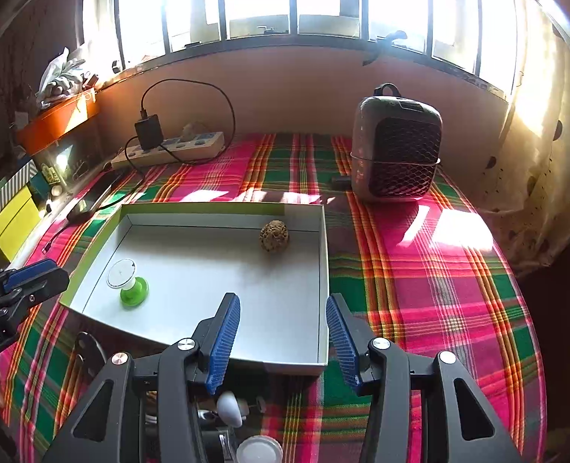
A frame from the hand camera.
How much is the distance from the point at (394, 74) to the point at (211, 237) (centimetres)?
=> approximately 44.7 centimetres
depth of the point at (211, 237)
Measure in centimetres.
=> approximately 23.7 centimetres
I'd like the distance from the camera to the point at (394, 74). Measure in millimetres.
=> approximately 346 millimetres
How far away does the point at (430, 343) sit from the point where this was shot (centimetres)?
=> approximately 14.7 centimetres
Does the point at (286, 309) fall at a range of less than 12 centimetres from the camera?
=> no
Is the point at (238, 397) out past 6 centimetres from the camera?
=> yes
